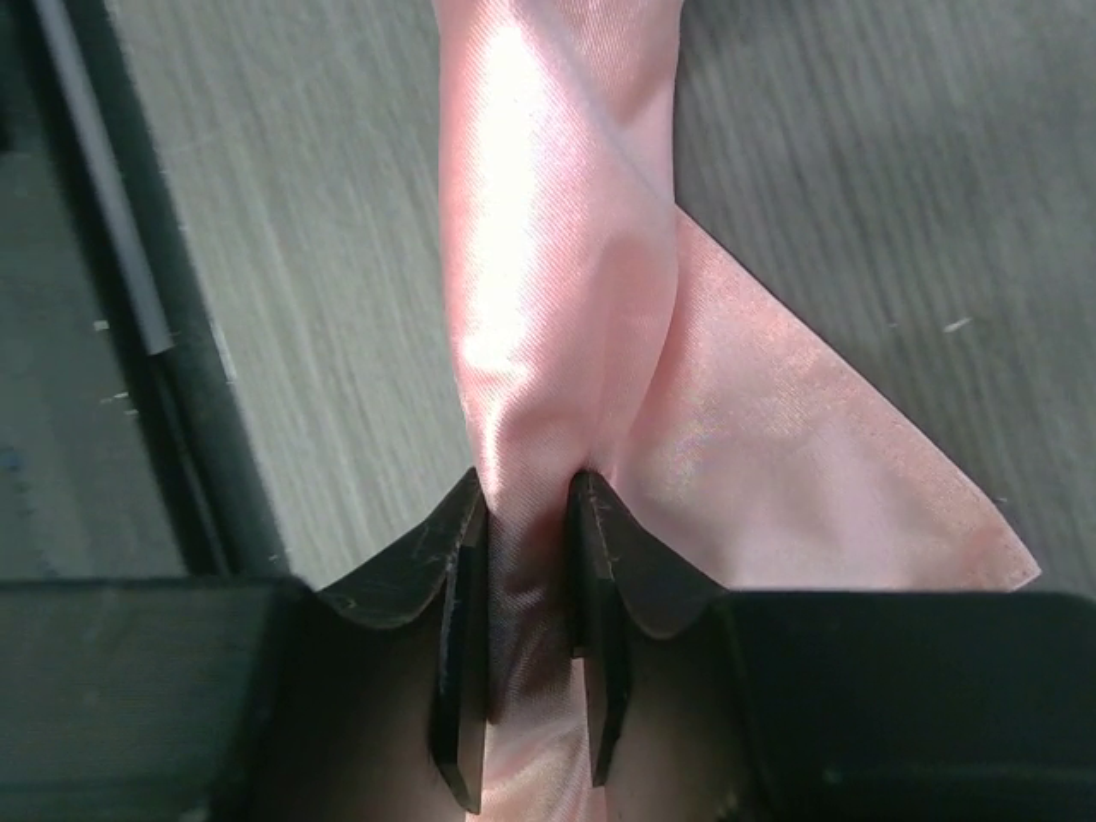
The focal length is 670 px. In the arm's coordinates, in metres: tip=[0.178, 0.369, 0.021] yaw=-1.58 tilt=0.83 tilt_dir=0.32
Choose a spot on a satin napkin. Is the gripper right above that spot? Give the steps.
Satin napkin: pixel (622, 351)
Where the gripper would land: (549, 484)
Offset right in the picture ≈ 0.021 m
Offset up in the picture ≈ 0.032 m
Picture right, in the arm's axes = (cos(yaw), sin(yaw)) = (cos(-1.58), sin(-1.58)) = (-0.009, -1.000)
Picture up, in the arm's axes = (-sin(yaw), cos(yaw)) = (1.000, -0.009)
Move = offset right × picture right + offset up × picture up = 0.021 × (-0.009, -1.000) + 0.032 × (1.000, -0.009) = (0.032, -0.021) m
Goal = tip + move = (0.178, 0.369) + (0.032, -0.021) = (0.210, 0.348) m
Length of the move = √(0.032² + (-0.021)²) = 0.038 m
Lined up (within 0.02 m)? 0.038 ≥ 0.02, so no
